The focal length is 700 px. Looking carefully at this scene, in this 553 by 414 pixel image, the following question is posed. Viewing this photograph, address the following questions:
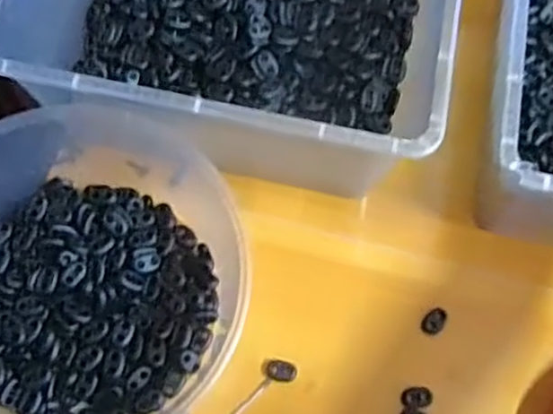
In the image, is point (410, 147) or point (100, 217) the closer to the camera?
point (410, 147)

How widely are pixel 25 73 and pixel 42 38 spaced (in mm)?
70

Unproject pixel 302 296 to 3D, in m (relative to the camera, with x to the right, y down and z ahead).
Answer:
(0.019, 0.068, 0.526)

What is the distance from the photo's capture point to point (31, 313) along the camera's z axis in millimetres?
495

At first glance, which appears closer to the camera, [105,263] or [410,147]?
[410,147]

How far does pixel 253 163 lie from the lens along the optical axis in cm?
52.4

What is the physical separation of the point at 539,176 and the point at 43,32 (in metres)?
0.354

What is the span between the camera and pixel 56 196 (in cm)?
52.6

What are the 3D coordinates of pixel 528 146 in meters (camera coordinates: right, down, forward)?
(0.179, -0.043, 0.496)

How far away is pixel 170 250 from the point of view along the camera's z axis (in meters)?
0.521

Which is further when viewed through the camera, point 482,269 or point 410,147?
point 482,269

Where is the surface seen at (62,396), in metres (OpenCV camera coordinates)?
(-0.150, 0.133, 0.488)

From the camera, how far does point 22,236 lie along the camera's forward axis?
0.513m

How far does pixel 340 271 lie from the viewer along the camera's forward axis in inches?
21.10

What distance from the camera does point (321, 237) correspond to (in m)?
0.551

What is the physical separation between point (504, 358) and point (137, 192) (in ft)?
0.996

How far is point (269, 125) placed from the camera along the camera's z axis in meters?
0.422

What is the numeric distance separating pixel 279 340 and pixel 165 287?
9.3cm

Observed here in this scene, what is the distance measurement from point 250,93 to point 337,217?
0.123 m

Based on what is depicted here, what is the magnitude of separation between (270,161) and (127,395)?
7.74 inches

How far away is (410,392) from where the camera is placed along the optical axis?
0.504m
